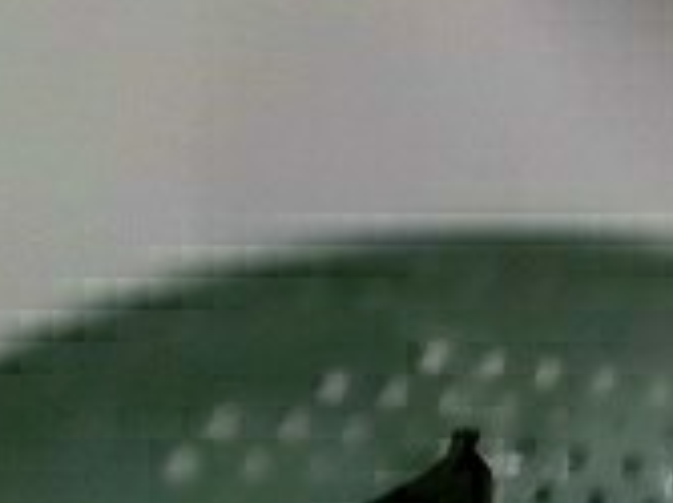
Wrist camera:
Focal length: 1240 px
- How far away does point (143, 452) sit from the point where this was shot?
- 0.209 meters
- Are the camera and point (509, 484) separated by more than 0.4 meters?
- no
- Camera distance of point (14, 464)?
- 0.211 meters
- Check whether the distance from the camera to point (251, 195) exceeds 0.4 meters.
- no
